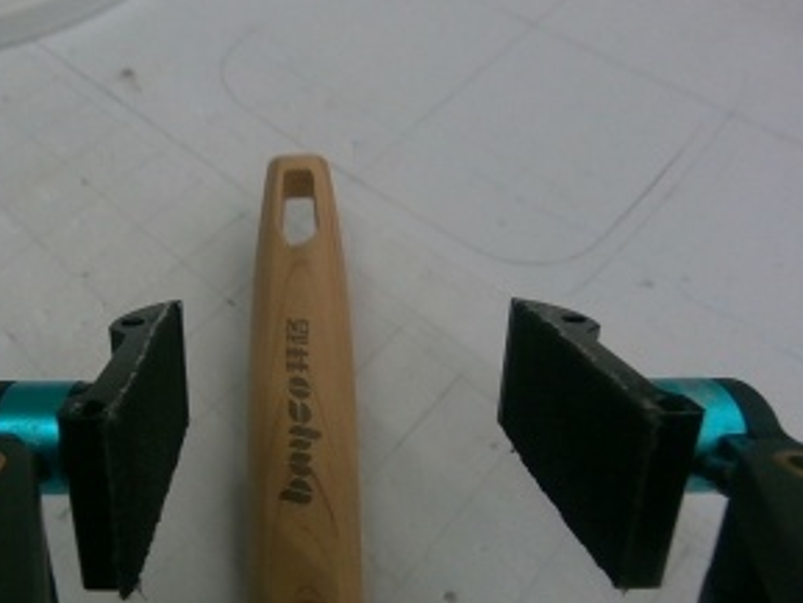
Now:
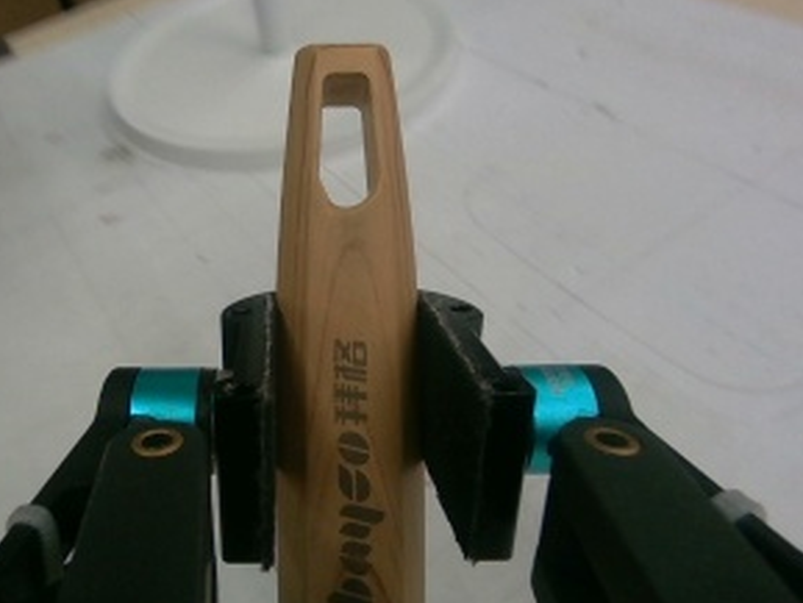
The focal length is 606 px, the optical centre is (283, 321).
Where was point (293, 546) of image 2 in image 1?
on the gripper
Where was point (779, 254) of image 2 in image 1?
[565, 102]
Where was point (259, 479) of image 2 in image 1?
on the gripper
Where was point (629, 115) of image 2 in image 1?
out of view
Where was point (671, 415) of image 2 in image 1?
[462, 305]
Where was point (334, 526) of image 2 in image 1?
moved
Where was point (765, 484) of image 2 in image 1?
hidden
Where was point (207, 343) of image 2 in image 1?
out of view
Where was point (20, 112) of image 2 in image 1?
out of view
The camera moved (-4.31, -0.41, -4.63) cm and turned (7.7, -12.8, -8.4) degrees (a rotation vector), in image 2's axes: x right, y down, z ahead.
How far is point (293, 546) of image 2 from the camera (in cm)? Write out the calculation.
Same point in image 1: it moves with the camera, so can't triangulate
Depth ≈ 8.4 cm
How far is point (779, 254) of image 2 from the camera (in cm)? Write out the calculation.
Same point in image 1: (565, 102)
Lens distortion: small
Without the rotation = (565, 102) rotated by (-7.7, 12.8, 8.4) degrees = (765, 223)
Parallax in y = 223 − 254 = -31 px
Pixels from centre = 223 − 321 = -98 px
Depth = (focal length × move down − pixels from centre × move ahead) / parallax = (606 × (-0.41) − (-98) × (-4.63)) / (-31) = (-248.46 − 453.74) / (-31) = -702.2 / (-31) = 22.7 cm
